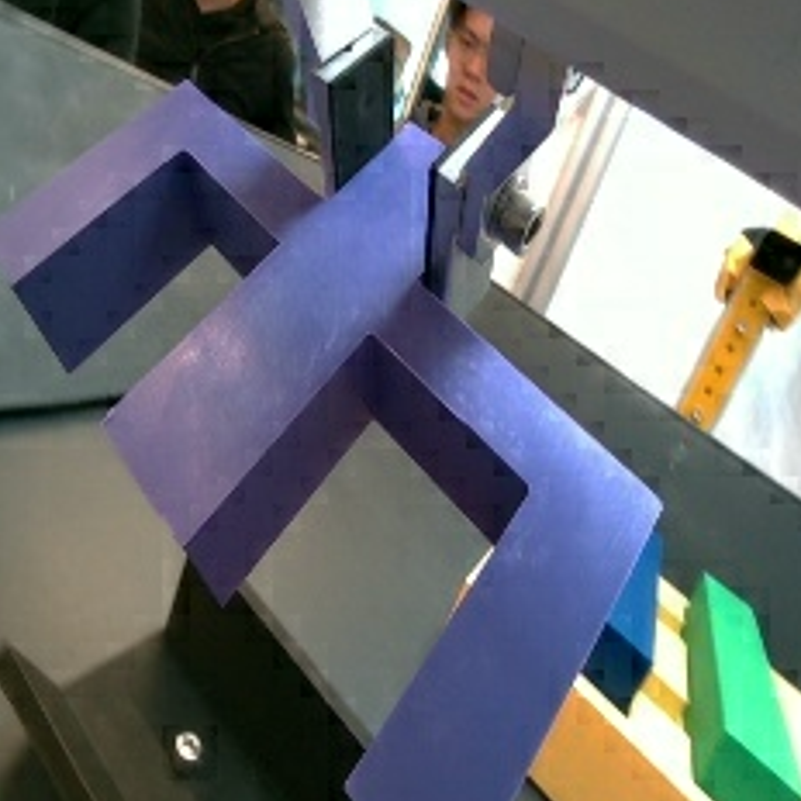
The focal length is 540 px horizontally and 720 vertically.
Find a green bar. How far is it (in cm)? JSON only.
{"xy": [744, 757], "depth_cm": 26.1}
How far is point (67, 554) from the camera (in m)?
0.264
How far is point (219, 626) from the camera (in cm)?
23.3
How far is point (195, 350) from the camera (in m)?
0.114
